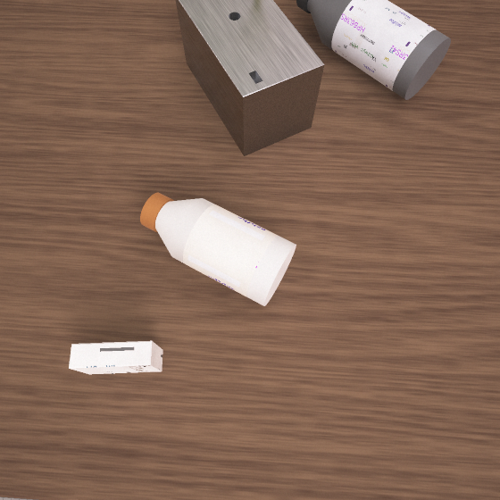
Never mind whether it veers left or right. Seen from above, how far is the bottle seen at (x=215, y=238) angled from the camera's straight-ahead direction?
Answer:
~62°.
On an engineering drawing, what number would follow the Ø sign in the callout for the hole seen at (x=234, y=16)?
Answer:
~0.4 inches.
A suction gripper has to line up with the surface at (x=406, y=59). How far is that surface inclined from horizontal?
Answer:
~52°.
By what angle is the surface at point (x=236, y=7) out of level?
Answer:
~1°.
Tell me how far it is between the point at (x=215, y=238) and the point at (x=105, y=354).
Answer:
~4.3 inches.
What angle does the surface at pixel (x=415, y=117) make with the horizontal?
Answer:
~0°.
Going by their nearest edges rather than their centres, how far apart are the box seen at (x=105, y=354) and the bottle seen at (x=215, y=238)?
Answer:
~2.5 inches.
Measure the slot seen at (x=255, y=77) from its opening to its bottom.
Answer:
~0.4 inches.
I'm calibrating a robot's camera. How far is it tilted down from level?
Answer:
~67°.
